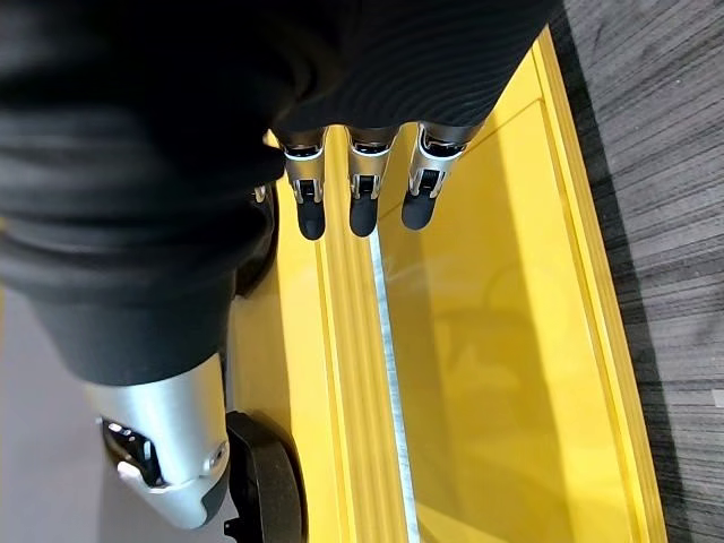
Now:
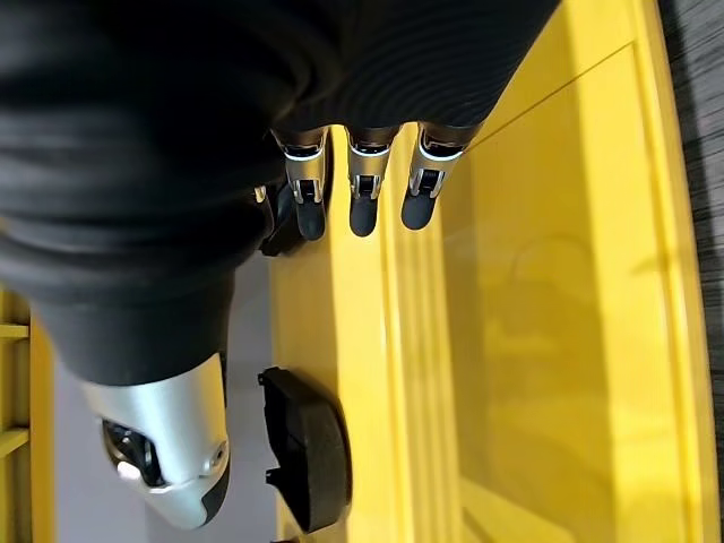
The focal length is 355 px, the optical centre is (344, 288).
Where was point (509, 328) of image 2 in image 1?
[462, 357]
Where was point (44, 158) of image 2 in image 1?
on the gripper
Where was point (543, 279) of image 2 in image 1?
[487, 309]
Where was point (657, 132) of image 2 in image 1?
[567, 174]
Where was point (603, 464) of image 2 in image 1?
[557, 486]
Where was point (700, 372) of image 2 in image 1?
[630, 388]
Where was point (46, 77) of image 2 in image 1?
on the gripper
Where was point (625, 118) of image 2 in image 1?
[539, 163]
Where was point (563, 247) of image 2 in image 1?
[501, 278]
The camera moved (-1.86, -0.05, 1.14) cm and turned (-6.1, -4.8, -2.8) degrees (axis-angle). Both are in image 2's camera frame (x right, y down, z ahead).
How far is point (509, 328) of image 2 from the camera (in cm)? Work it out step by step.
Match in image 1: (462, 357)
Lens distortion: small
Corrected for the turn = (462, 357) rotated by (6.1, 4.8, 2.8) degrees = (491, 326)
Shift in x = 491 − 509 = -18 px
Pixels from centre = 491 − 344 = 147 px
Depth = (focal length × move right − pixels from centre × move ahead) ÷ shift = (355 × (-1.86) − 147 × 1.14) ÷ (-18) = (-660.3 − 167.58) ÷ (-18) = -827.88 ÷ (-18) = 46.0 cm
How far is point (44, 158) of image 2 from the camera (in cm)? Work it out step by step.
Match in image 1: it moves with the camera, so can't triangulate
Depth by eye ≈ 4.4 cm
